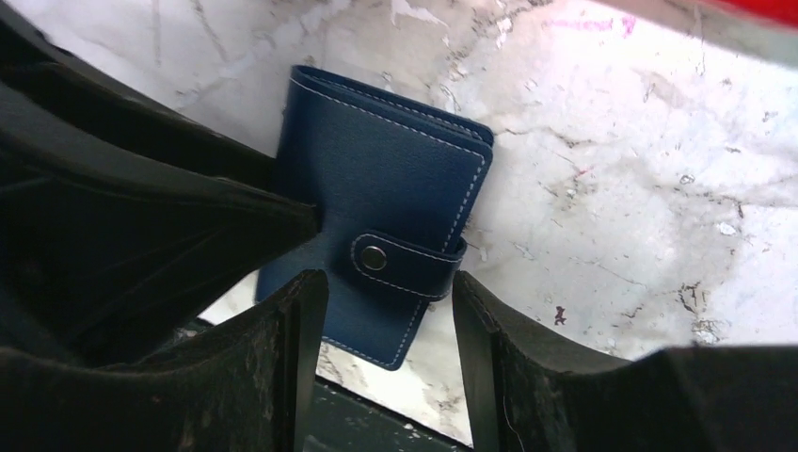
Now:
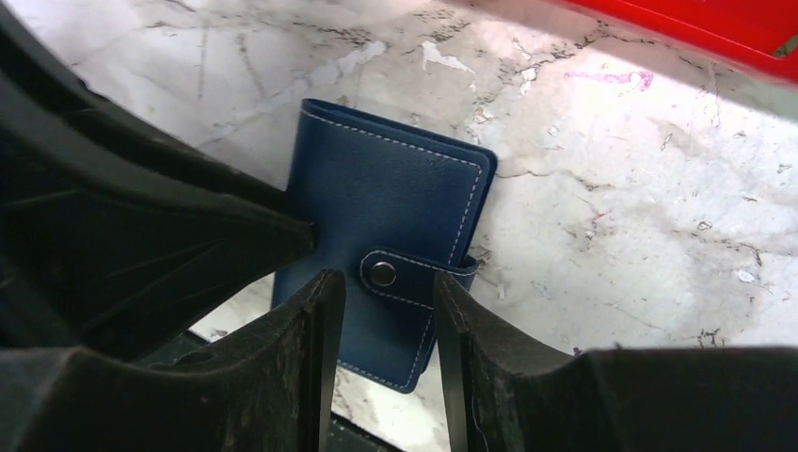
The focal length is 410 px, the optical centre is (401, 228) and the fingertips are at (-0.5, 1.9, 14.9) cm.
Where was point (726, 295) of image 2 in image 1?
[707, 248]
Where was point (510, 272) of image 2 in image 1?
[491, 234]
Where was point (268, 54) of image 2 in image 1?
[226, 12]
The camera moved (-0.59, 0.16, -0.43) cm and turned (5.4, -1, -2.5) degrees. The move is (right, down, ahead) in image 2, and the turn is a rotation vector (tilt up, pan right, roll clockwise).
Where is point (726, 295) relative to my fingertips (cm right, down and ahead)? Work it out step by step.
In image 1: (707, 248)
Lens distortion: small
Without the rotation = (707, 248) rotated by (-5.4, 1, 2.5) degrees = (720, 301)
Shift in x = 720 - 726 = -6 px, too small to triangulate
Depth ≈ 14.3 cm
Right of the camera ≈ 11.5 cm
Down from the camera ≈ 2.4 cm
Offset = (right, down, depth) - fingertips = (11.5, 2.4, 14.3) - (-0.5, 1.9, 14.9) = (12.0, 0.5, -0.6) cm
Between the fingers? no
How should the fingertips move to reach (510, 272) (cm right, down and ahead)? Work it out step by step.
In image 1: (491, 234)
Lens distortion: small
Without the rotation = (491, 234) rotated by (-5.4, 1, 2.5) degrees = (498, 277)
Shift in x = 498 - 510 = -12 px
Pixels from centre = 498 - 401 = 97 px
Depth = (focal length * move right - pixels from centre * move ahead) / shift = (410 * (-0.59) - 97 * (-0.43)) / (-12) = (-241.9 - (-41.71)) / (-12) = -200.19 / (-12) = 16.7 cm
Right of the camera = (x - centre x) * depth / focal length = (510 - 401) * 16.7 / 410 = 4.4 cm
Down from the camera = (y - centre y) * depth / focal length = (272 - 228) * 16.7 / 410 = 1.8 cm
Offset = (right, down, depth) - fingertips = (4.4, 1.8, 16.7) - (-0.5, 1.9, 14.9) = (4.9, -0.1, 1.8) cm
Between the fingers? maybe
